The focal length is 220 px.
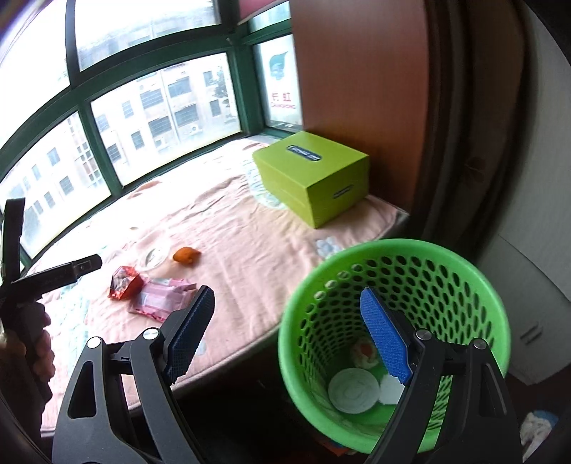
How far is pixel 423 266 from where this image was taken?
0.896 feet

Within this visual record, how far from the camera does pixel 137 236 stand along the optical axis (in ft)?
1.45

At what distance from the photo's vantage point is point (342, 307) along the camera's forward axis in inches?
12.53

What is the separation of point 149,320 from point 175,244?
0.564 feet

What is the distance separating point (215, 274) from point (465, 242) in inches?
29.61

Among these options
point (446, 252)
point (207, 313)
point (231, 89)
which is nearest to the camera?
point (207, 313)

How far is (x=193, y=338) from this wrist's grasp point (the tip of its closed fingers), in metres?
0.06

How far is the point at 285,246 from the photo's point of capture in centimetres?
35.0

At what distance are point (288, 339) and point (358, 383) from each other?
233mm

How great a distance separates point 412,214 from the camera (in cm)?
36.9

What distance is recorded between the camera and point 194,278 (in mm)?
327

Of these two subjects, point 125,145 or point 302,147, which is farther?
point 125,145

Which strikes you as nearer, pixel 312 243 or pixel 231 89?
pixel 312 243

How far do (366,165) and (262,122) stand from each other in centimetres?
66.8

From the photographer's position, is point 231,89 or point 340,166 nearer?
point 340,166

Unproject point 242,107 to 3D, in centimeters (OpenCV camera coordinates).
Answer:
(-18.7, -51.0, 80.0)

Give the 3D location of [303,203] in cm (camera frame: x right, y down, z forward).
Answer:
(2.6, -4.4, 35.6)

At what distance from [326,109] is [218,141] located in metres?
0.58

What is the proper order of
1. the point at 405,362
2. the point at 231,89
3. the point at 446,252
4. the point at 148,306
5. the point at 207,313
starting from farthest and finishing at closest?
the point at 231,89, the point at 148,306, the point at 446,252, the point at 207,313, the point at 405,362

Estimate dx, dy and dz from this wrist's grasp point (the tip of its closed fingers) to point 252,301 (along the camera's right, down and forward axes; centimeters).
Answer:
(-4.8, 5.9, 15.3)

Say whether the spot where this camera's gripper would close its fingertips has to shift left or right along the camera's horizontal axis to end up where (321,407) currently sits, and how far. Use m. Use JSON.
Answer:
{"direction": "right", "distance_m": 0.029}

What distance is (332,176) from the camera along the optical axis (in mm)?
331

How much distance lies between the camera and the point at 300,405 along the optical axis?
0.14 metres

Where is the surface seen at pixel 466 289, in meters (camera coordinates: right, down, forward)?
(0.240, 0.079, 0.215)

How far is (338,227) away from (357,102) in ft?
0.76

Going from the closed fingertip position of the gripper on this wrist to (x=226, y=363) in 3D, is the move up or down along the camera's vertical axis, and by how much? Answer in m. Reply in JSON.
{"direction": "down", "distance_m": 0.123}

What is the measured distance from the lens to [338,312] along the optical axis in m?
0.32
